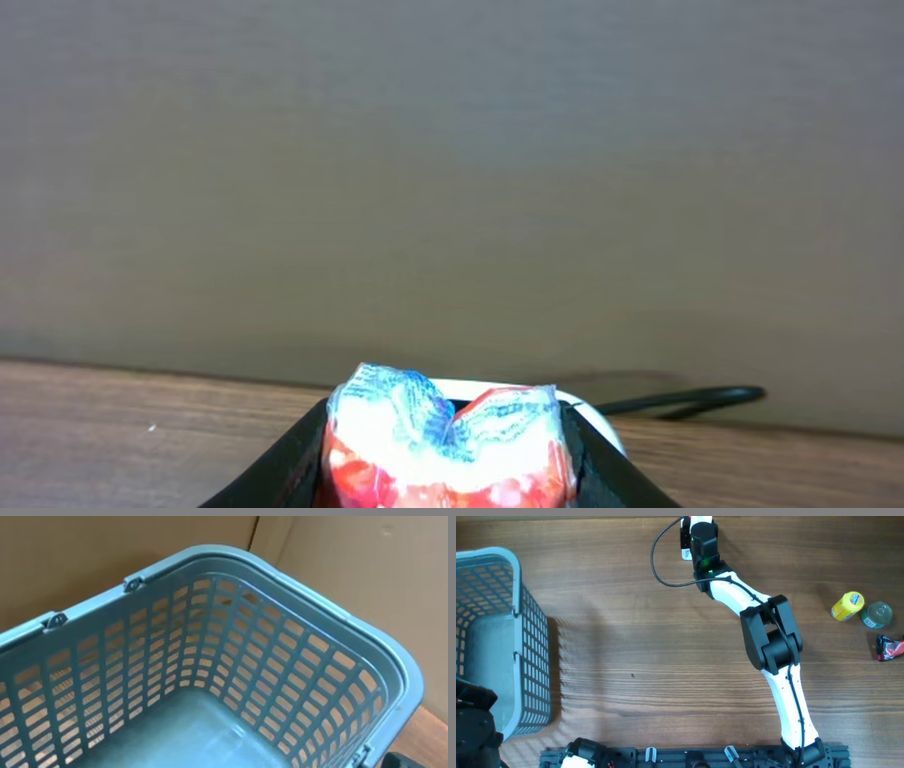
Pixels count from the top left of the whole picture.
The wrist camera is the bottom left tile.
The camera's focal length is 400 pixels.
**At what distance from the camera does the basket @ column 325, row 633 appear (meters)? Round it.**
0.49 m

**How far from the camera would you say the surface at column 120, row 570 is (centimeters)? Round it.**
64 cm

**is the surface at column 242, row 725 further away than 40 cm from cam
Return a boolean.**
true

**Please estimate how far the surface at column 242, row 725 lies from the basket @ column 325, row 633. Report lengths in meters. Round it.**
0.22 m

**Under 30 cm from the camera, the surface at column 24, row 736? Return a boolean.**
false

